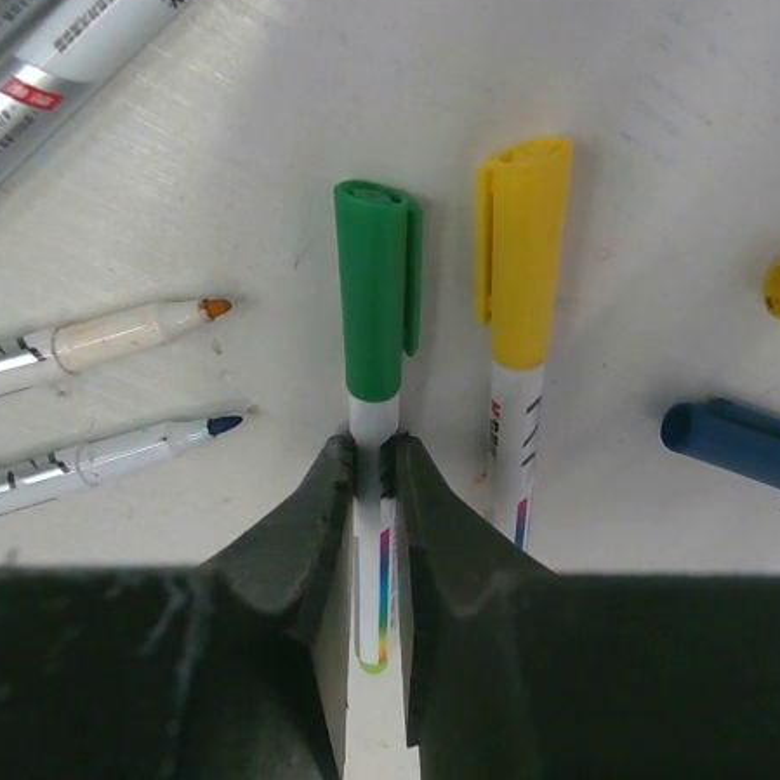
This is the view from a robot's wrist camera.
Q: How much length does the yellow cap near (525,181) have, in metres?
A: It's 0.040 m long.
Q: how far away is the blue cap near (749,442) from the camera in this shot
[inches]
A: 5.6 in.
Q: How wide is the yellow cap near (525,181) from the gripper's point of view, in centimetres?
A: About 1.4 cm across.
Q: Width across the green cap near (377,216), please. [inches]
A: Probably around 0.6 in.
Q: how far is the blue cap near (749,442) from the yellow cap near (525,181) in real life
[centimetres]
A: Roughly 8.0 cm.
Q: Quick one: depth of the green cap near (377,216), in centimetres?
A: 10.7 cm, roughly.
